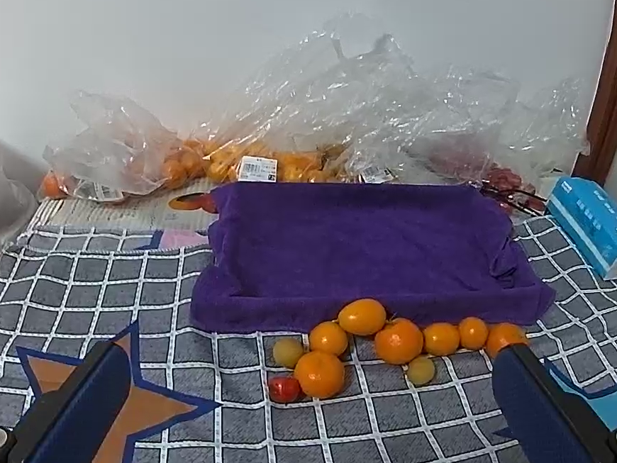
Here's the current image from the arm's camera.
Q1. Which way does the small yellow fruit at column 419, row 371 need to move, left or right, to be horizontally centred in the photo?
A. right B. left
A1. B. left

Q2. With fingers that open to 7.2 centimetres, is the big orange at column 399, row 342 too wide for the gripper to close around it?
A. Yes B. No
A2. B. No

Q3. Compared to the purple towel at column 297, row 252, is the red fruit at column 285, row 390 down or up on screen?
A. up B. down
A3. B. down

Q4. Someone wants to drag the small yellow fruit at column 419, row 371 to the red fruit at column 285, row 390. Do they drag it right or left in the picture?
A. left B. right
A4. A. left

